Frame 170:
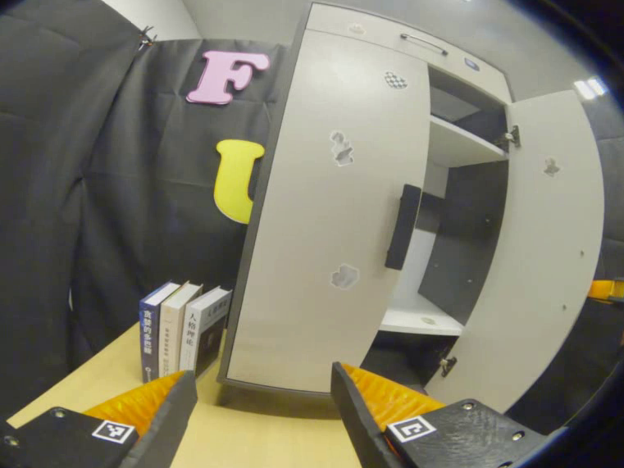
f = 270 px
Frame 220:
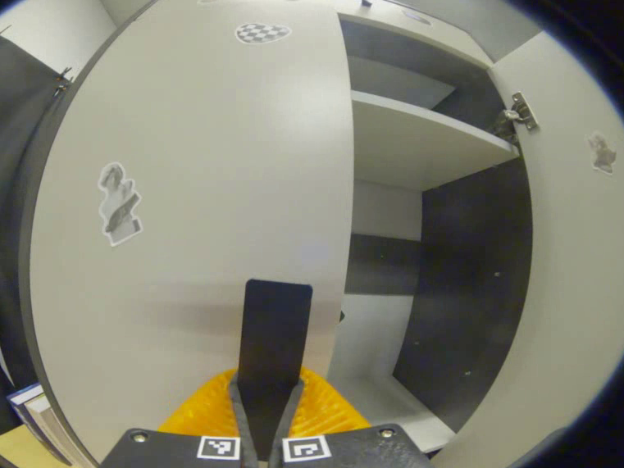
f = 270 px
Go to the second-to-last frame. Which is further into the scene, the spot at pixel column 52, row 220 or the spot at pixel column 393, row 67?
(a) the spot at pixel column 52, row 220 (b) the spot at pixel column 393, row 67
(a)
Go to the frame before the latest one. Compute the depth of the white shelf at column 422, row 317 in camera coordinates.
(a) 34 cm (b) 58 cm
(b)
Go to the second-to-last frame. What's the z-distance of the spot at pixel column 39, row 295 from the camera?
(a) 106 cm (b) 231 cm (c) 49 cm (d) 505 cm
(c)
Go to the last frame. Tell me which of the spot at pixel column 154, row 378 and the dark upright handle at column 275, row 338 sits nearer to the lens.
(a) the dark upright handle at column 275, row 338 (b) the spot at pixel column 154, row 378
(a)
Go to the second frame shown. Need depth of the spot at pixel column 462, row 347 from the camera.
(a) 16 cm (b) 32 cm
(b)
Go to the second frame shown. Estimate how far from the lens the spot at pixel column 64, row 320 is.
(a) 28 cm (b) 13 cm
(b)
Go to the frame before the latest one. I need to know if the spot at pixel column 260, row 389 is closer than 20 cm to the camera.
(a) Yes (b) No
(b)
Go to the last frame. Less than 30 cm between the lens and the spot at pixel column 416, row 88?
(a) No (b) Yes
(a)
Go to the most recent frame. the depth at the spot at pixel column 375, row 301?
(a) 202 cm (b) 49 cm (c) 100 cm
(b)
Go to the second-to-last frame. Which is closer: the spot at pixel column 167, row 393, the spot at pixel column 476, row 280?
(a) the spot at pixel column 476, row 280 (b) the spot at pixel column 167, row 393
(b)
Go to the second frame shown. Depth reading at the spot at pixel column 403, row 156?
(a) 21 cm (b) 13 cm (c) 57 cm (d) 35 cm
(d)
